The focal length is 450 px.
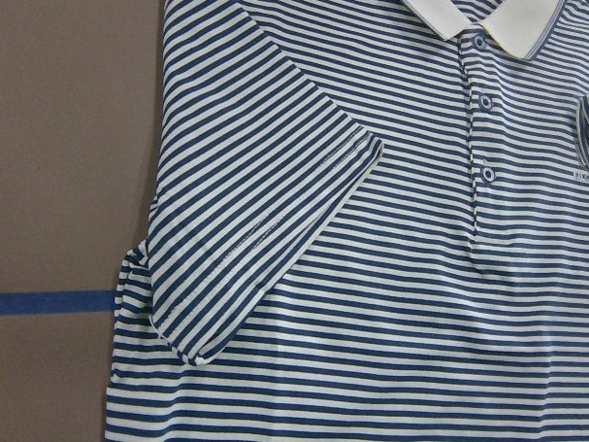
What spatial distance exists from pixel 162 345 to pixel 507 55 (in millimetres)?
310

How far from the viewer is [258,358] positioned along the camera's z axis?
229 millimetres

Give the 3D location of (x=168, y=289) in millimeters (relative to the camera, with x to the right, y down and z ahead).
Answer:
(-60, 33, 216)

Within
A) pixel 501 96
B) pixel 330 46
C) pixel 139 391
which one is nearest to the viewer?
pixel 139 391

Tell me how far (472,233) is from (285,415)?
159 mm

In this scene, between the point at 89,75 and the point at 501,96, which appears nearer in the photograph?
the point at 89,75

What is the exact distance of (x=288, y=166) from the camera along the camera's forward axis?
0.842 feet

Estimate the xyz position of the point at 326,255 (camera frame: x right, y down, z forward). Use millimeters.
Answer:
(18, 19, 252)

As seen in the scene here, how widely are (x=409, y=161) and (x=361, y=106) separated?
4.6 cm

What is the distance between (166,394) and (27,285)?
83 millimetres

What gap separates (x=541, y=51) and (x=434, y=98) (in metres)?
0.118

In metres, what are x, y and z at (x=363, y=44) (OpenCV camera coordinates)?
(0.045, -0.115, 0.295)

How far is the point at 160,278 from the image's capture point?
21.6cm

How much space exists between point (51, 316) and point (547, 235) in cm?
29.9

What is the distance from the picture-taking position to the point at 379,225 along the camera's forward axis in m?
0.267

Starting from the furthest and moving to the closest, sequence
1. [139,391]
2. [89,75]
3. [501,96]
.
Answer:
[501,96], [89,75], [139,391]

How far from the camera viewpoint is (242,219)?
240 millimetres

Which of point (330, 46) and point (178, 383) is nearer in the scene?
point (178, 383)

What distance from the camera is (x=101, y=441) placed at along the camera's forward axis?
0.205m

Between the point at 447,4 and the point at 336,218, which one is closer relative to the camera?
the point at 336,218

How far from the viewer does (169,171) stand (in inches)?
9.24

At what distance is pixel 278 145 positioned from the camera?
258 mm

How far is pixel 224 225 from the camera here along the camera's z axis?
235mm
